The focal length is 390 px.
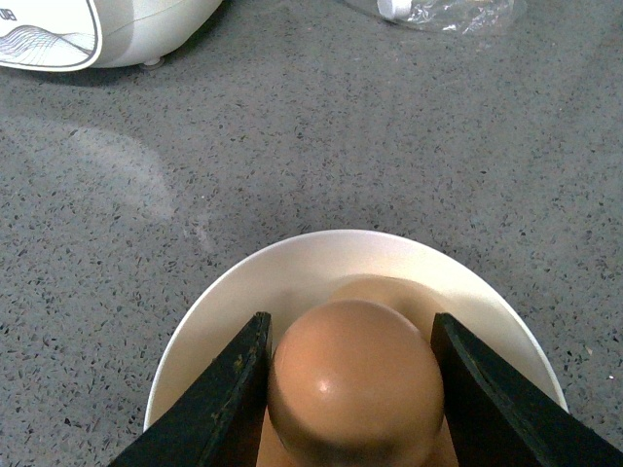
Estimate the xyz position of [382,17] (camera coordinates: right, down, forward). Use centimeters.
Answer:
(5.6, -17.8, 30.9)

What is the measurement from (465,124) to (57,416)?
0.838ft

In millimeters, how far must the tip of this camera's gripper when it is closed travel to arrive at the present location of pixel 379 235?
45

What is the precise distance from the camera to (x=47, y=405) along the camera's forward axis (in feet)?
0.50

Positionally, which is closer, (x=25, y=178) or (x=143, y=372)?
(x=143, y=372)

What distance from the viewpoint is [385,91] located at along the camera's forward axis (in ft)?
0.84

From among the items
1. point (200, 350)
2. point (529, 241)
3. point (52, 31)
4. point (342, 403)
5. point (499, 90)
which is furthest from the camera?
point (499, 90)

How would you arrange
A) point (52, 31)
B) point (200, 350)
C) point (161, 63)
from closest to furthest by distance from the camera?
point (200, 350)
point (52, 31)
point (161, 63)

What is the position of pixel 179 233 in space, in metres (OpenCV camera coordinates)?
(-0.068, -0.002, 0.197)

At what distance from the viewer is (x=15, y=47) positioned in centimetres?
23.3

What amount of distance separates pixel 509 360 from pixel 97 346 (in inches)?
6.33

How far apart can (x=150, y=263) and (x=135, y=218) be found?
0.03 m

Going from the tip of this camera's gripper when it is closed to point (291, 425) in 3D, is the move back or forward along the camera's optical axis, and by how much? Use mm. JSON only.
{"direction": "back", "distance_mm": 21}

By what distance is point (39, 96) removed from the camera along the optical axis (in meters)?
0.26

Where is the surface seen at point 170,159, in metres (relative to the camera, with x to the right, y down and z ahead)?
(-0.083, -0.047, 0.227)

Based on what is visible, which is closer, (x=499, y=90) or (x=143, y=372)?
(x=143, y=372)

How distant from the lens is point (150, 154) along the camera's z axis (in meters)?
0.23

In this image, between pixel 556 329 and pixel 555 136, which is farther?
pixel 555 136

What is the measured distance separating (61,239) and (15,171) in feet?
0.22

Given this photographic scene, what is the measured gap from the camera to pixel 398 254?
0.14 m

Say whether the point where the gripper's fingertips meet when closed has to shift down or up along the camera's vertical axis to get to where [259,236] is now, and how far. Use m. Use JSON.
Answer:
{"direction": "up", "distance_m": 0.023}

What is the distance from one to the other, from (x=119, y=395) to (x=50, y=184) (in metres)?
0.14

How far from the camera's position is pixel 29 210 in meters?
0.21

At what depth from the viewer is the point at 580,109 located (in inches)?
9.55

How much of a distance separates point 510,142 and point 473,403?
19.6 centimetres

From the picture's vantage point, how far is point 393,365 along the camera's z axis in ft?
0.26

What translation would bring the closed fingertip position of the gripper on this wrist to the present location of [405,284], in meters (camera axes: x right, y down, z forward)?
(0.024, -0.006, 0.034)
